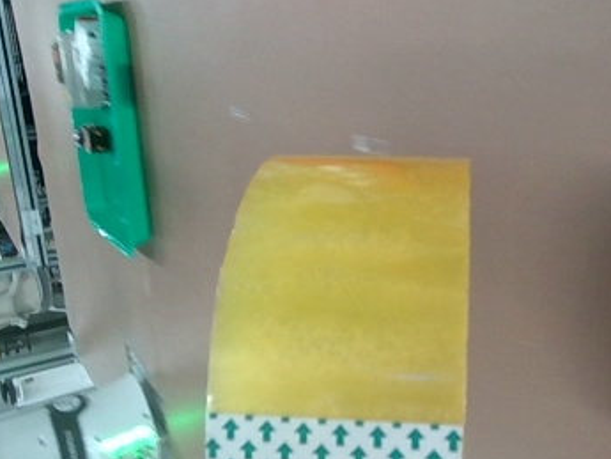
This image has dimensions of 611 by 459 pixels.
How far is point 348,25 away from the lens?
0.450 metres

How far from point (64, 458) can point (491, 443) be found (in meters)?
0.878

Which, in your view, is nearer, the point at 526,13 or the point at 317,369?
the point at 317,369

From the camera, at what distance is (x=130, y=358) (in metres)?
1.231

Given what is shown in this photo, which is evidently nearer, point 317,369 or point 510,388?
point 317,369

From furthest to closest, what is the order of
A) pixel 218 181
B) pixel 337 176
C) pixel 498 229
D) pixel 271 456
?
pixel 218 181 > pixel 498 229 > pixel 337 176 > pixel 271 456

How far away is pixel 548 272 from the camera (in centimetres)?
32.8

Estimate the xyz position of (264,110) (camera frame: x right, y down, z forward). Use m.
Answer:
(-0.032, -0.097, 0.581)

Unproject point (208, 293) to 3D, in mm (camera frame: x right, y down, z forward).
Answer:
(-108, 73, 795)

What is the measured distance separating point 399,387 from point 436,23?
289 mm

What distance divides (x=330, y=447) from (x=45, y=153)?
1584 millimetres

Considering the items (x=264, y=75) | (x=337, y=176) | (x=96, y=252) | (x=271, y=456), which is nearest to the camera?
(x=271, y=456)

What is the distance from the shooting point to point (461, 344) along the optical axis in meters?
0.125

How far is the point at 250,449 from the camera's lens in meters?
0.132

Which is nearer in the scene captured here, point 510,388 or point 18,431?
point 510,388

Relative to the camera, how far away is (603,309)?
0.985 ft

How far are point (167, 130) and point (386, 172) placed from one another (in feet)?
2.263

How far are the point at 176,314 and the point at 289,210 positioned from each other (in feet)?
2.611

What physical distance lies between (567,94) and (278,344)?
0.223 metres

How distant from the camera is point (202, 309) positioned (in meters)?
0.818

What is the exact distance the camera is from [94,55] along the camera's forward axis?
36.00 inches

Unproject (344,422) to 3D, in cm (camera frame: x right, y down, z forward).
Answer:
(0.7, 3.6, 12.7)

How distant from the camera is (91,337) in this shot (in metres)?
1.536
